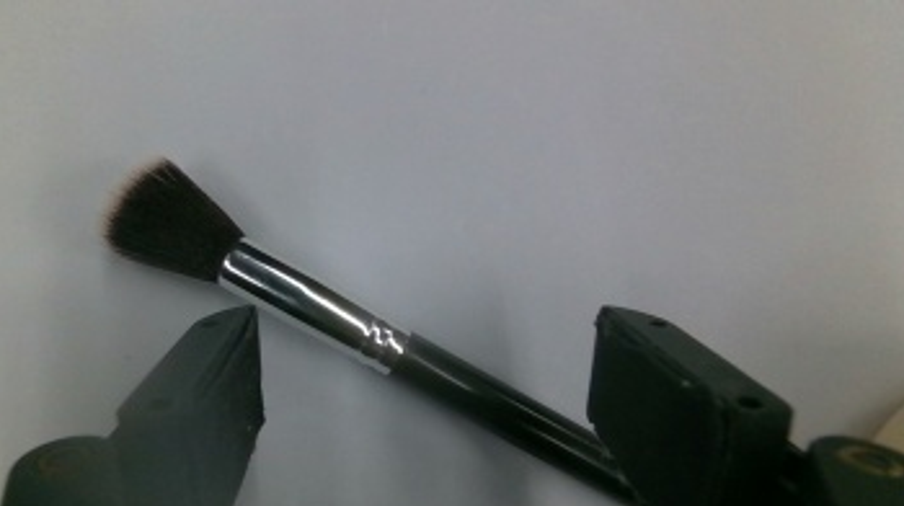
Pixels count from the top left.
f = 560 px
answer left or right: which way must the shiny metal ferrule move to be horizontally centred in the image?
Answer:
right
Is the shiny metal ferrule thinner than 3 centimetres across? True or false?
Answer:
True.
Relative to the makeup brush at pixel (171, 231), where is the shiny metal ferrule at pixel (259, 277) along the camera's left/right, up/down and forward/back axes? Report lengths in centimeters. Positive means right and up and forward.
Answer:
2.0, -1.0, 0.3
